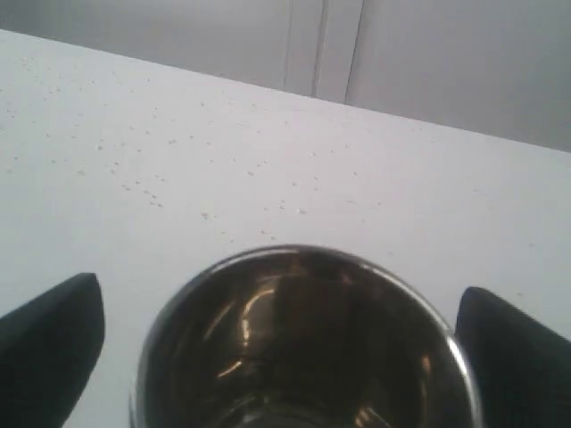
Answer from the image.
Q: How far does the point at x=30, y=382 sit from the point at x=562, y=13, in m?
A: Looks like 0.79 m.
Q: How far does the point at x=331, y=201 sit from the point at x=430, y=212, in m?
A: Looks like 0.06 m.
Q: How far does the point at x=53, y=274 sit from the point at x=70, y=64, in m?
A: Looks like 0.26 m.
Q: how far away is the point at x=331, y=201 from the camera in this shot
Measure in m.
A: That's 0.26 m.
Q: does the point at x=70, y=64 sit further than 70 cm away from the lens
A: nope
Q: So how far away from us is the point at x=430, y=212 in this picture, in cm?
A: It's 26 cm away.
